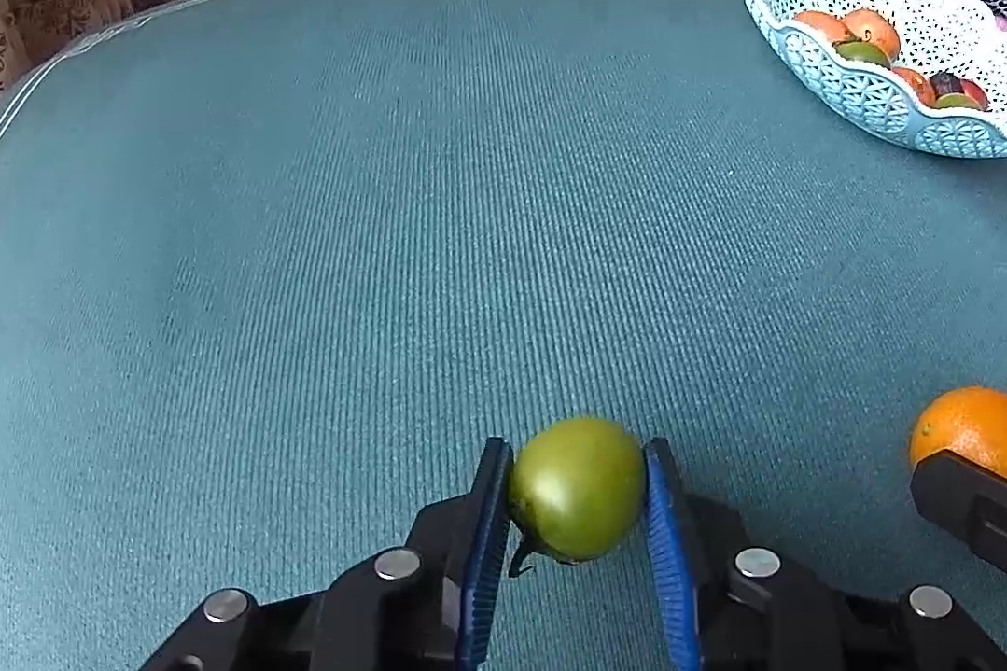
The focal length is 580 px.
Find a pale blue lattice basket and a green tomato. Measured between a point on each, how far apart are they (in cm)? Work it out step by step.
Pale blue lattice basket: at (949, 32), depth ≈ 29.9 cm
Green tomato: at (580, 478), depth ≈ 10.6 cm
Difference across the image ≈ 34.5 cm
Depth difference = 29.9 − 10.6 = 19.3 cm
Total distance = √(difference across the image² + depth difference²) = √(34.5² + 19.3²) = 39.5 cm
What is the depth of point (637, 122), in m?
0.251
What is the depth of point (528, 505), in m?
0.108
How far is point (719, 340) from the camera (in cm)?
18.3
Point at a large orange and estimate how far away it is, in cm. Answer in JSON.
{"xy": [990, 427], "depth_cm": 11.5}
